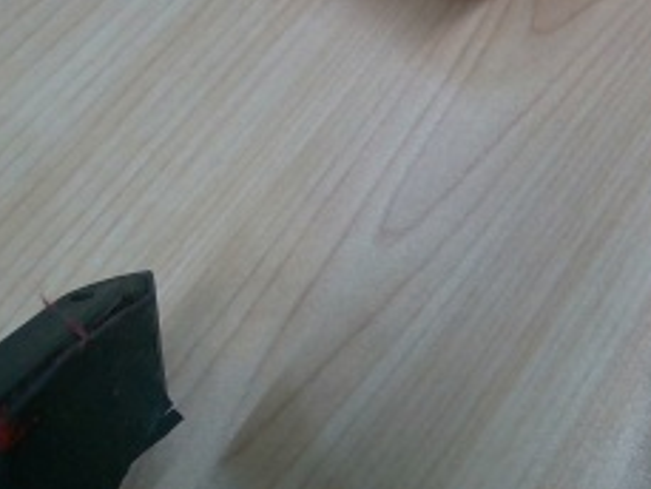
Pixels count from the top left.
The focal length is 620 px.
Prompt: Report the depth value at pixel 83,46. (in millimeters) Reply in plain English.
Response: Pixel 83,46 sits about 169 millimetres away.

Prompt: Determine whether pixel 427,311 is located at a distance greater than 50 millimetres from the camera.
Response: Yes.

Prompt: Depth estimate for pixel 228,444, please. (in millimeters) Reply in plain English.
Response: 109 millimetres, roughly.

